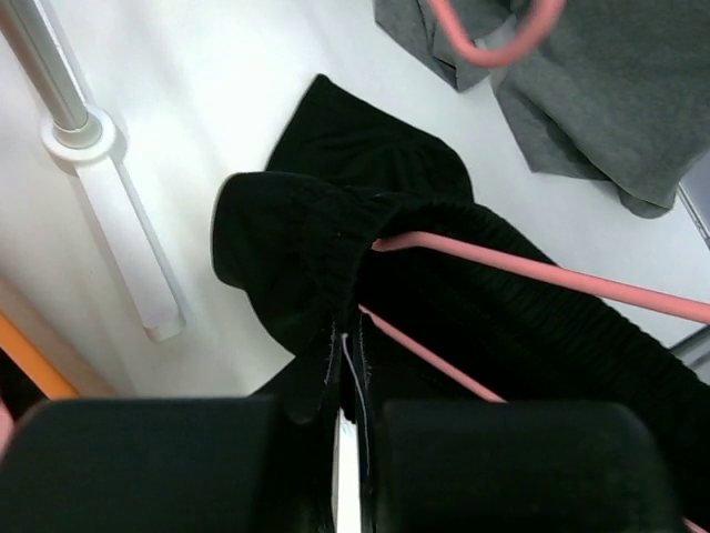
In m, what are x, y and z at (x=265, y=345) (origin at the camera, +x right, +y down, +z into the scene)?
(-0.078, 0.064, 0.369)

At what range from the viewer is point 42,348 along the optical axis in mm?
200

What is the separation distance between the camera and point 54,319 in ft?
1.10

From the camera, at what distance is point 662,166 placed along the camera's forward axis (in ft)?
1.46

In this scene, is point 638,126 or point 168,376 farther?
point 638,126

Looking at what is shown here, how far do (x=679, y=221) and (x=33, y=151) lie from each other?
0.69m

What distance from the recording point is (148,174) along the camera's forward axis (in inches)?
15.00

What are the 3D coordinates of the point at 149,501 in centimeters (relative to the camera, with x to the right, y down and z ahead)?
(-1.5, 1.6, 3.0)

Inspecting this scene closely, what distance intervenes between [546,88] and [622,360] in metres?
0.39

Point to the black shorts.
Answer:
[333, 233]

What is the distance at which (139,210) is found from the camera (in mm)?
365

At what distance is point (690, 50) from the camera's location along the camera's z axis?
0.37 m

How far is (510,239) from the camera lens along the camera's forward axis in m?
0.15

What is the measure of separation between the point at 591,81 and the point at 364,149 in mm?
250

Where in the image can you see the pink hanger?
(533,272)

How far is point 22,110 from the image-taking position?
368mm

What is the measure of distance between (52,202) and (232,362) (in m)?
0.20

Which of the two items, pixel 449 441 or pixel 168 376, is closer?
pixel 449 441

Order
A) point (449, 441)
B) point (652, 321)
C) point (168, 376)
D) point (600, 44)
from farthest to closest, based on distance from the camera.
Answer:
point (652, 321) > point (600, 44) > point (168, 376) > point (449, 441)
